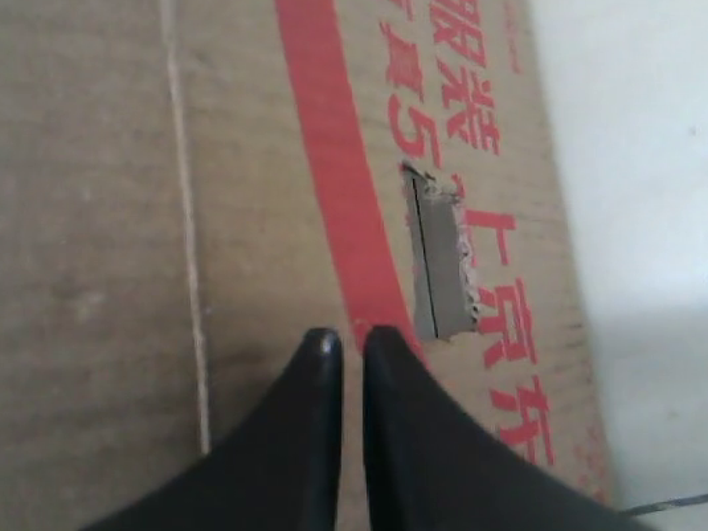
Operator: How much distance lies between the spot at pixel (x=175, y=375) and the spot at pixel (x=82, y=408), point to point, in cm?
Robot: 1.6 centimeters
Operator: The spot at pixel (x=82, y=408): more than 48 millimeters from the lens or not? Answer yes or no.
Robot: yes
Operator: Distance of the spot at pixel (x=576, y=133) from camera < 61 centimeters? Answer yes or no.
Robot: yes
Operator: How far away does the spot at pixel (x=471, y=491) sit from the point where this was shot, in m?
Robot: 0.067 meters
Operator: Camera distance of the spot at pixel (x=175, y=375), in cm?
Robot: 10.4 centimeters
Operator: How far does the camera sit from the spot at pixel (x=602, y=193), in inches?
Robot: 10.2 inches
